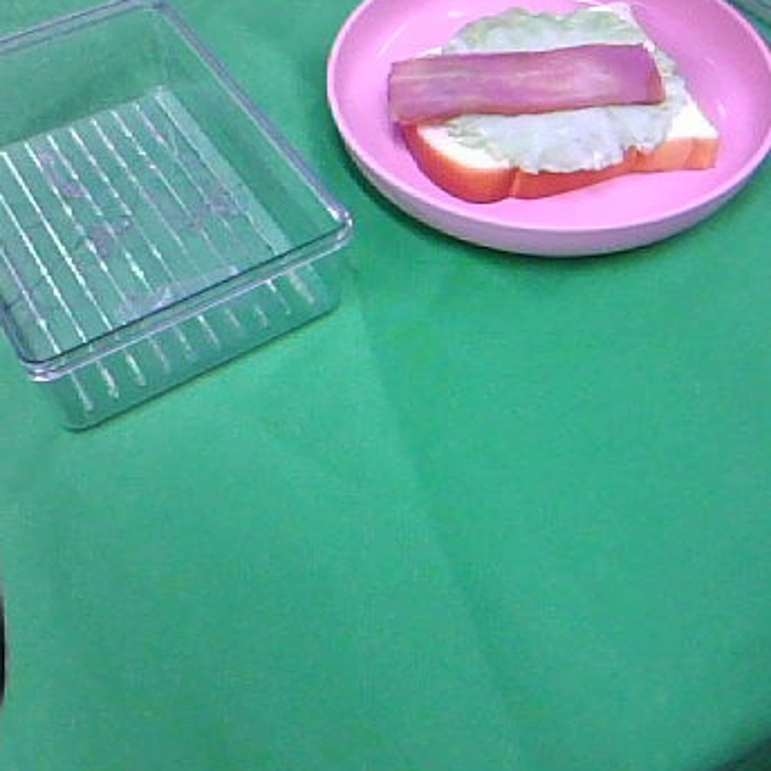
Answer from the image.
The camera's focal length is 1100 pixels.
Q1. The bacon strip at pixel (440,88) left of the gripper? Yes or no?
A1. no

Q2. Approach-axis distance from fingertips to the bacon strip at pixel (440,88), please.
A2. 16.0 inches

